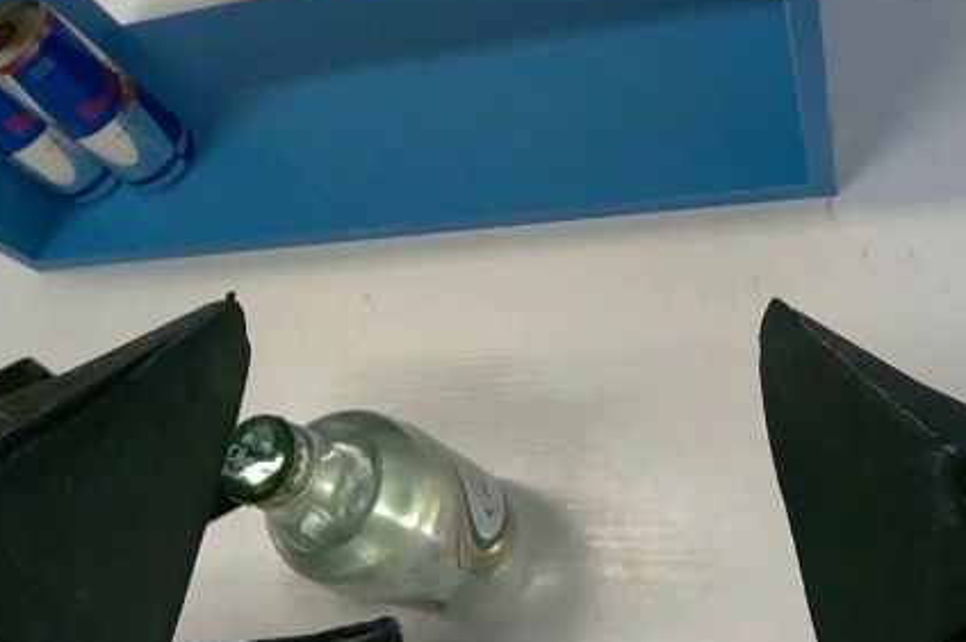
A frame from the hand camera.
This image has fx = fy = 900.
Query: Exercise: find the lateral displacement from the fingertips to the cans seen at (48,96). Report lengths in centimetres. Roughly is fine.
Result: left: 26 centimetres
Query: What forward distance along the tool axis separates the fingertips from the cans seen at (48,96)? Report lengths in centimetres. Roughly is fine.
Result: roughly 28 centimetres
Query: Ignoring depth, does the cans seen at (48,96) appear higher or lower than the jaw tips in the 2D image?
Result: higher
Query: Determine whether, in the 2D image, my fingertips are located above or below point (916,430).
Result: above
